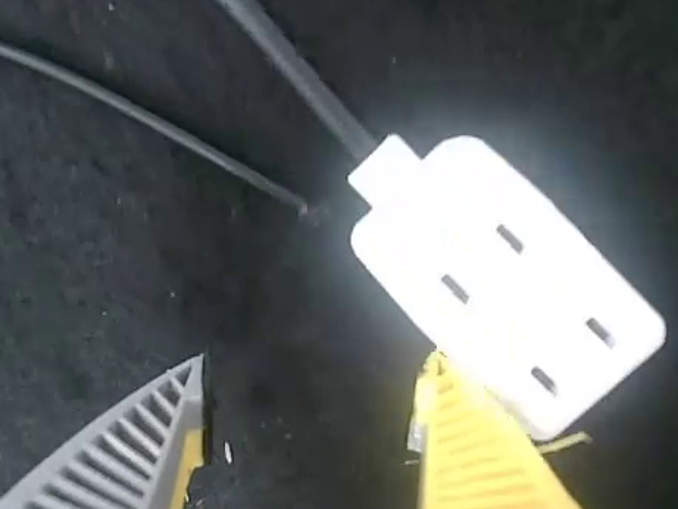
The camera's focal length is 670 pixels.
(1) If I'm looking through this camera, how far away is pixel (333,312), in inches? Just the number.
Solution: 5.4
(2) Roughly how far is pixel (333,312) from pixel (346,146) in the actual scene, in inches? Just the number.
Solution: 1.3
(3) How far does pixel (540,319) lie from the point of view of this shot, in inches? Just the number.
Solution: 4.8
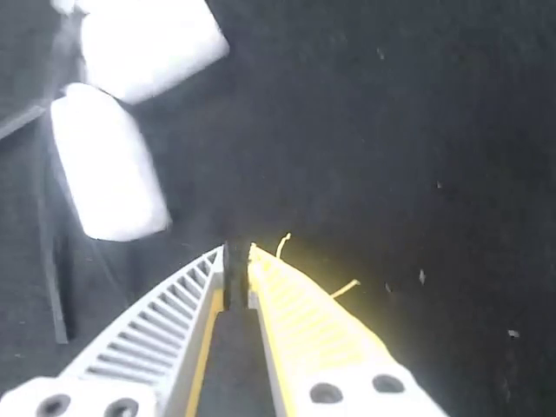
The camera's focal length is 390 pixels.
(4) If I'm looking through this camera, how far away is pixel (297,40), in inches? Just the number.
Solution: 6.6
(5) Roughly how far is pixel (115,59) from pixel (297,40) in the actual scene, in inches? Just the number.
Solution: 2.9
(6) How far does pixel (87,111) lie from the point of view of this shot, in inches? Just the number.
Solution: 5.2
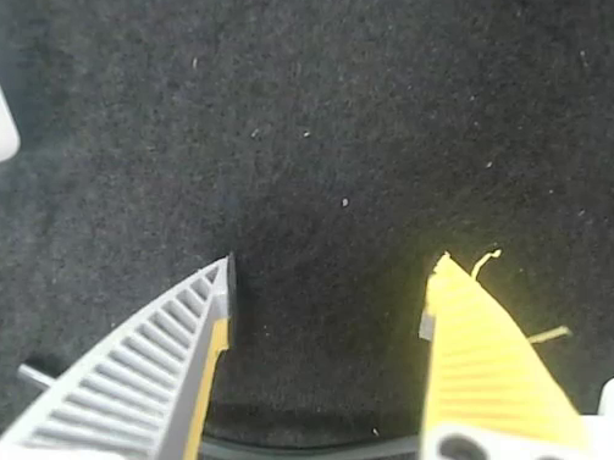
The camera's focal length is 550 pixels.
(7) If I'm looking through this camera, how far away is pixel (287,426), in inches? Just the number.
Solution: 5.3
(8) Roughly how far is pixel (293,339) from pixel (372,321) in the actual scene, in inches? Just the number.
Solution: 0.7
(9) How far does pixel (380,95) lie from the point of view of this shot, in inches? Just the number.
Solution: 4.7
